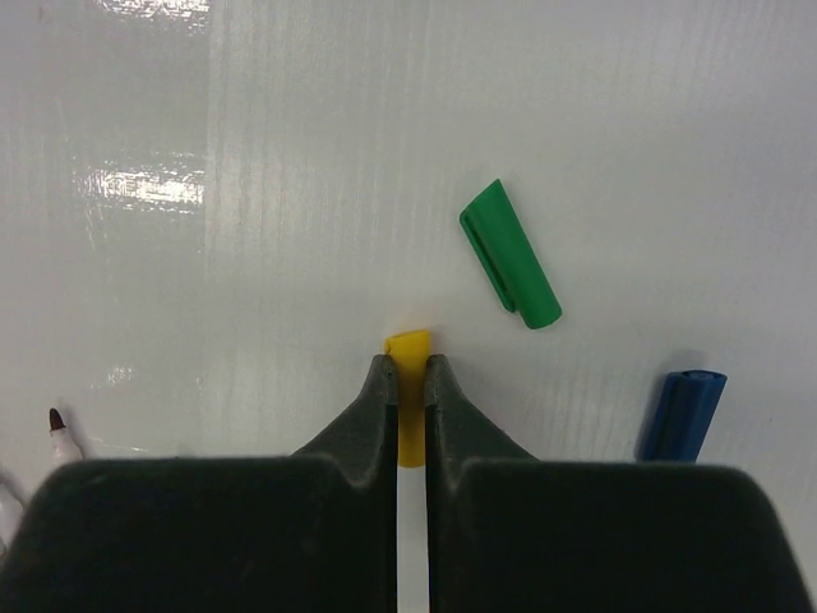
(1) Planning a pinch grasp on the green cap at (x=492, y=226): how wide is it? (Unit: centimeters) Use a full sentence.
Solution: The width across the green cap at (x=492, y=226) works out to 1.4 centimetres.
(2) Sanity check: how long is the green cap at (x=492, y=226) really? (Unit: centimeters) Use a full sentence.
Solution: Based on the photo, the length of the green cap at (x=492, y=226) is estimated at 4.0 centimetres.
(3) What is the depth value of the blue cap at (x=691, y=395)? (Unit: centimeters) Use a full sentence.
Solution: The camera is separated from the blue cap at (x=691, y=395) by 14.2 centimetres.
